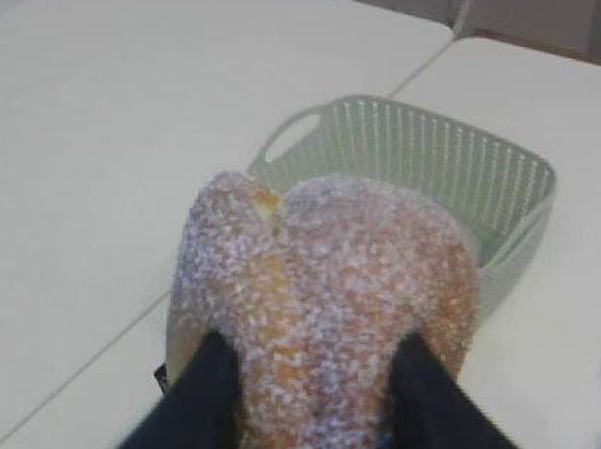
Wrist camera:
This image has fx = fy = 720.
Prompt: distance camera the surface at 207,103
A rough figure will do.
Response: 790 millimetres.

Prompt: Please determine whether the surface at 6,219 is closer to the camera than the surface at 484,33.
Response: Yes.

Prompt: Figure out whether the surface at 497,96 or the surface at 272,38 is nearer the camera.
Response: The surface at 497,96.

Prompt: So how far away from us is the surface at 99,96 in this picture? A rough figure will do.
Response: 828 millimetres.

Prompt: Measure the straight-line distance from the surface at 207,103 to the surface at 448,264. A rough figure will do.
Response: 692 millimetres.

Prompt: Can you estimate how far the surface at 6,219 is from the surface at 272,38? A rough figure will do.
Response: 377 millimetres.

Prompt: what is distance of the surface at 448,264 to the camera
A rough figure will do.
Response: 124 millimetres.

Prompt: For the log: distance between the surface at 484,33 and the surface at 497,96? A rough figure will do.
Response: 1416 millimetres.

